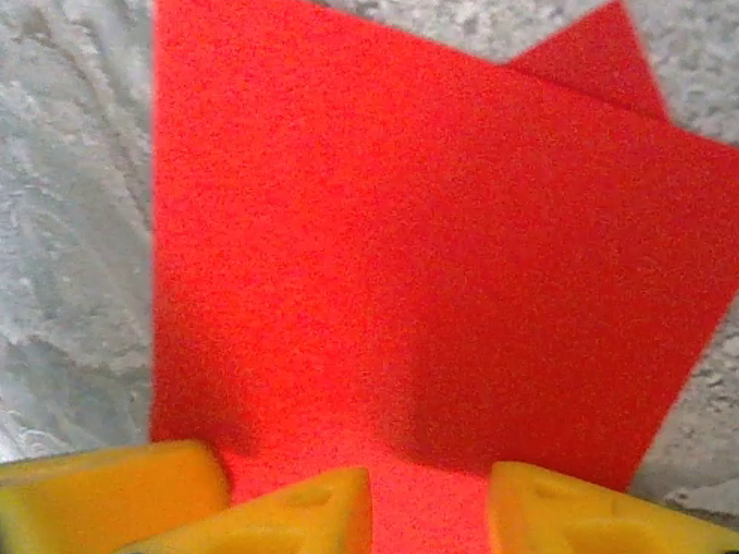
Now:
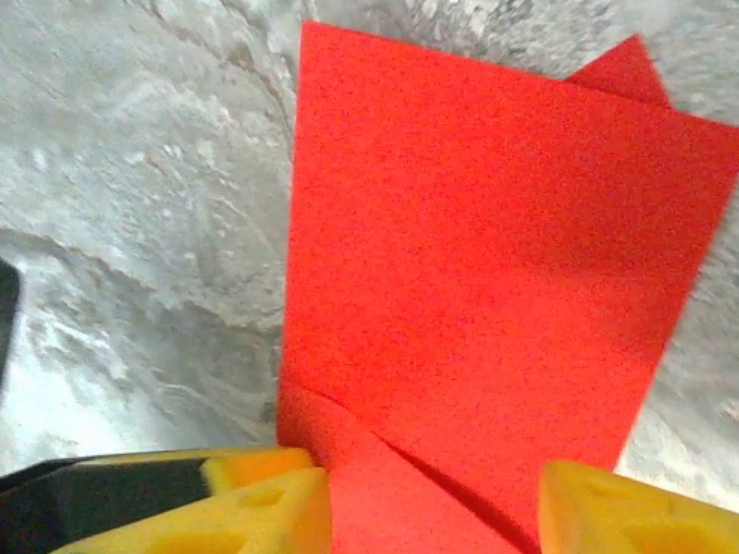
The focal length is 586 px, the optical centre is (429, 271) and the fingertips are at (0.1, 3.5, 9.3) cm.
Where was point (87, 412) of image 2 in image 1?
out of view
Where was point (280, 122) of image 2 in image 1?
[95, 113]
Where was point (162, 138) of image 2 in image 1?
out of view
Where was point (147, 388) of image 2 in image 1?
[9, 433]
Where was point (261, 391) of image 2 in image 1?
[126, 443]
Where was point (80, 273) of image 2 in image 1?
out of view
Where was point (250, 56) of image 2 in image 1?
[47, 25]
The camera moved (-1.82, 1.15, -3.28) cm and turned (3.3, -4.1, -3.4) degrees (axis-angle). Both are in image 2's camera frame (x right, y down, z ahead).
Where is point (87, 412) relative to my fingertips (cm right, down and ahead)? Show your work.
In image 1: out of view, so can't triangulate
Estimated depth ≈ 28.4 cm
Right of the camera ≈ -16.8 cm
Down from the camera ≈ 6.9 cm
Offset = (right, down, depth) - fingertips = (-16.8, 6.9, 28.4) - (0.1, 3.5, 9.3) = (-16.9, 3.4, 19.1) cm
Would the fingertips close on that exact spot? no
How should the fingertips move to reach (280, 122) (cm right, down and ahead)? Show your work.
In image 1: (95, 113)
Lens distortion: small
Without the rotation = (95, 113) rotated by (-3.3, 4.1, 3.4) degrees = (161, 136)
Disparity in x = 161 - 280 = -119 px
Pixels from centre = 161 - 429 = -268 px
Depth = (focal length * move right - pixels from centre * move ahead) / disparity = (586 * (-1.82) - (-268) * (-3.28)) / (-119) = (-1066.52 - 879.04) / (-119) = -1945.56 / (-119) = 16.3 cm
Right of the camera = (x - centre x) * depth / focal length = (280 - 429) * 16.3 / 586 = -4.1 cm
Down from the camera = (y - centre y) * depth / focal length = (122 - 271) * 16.3 / 586 = -4.1 cm
Offset = (right, down, depth) - fingertips = (-4.1, -4.1, 16.3) - (0.1, 3.5, 9.3) = (-4.2, -7.6, 7.0) cm
Would the fingertips close on that exact spot? no
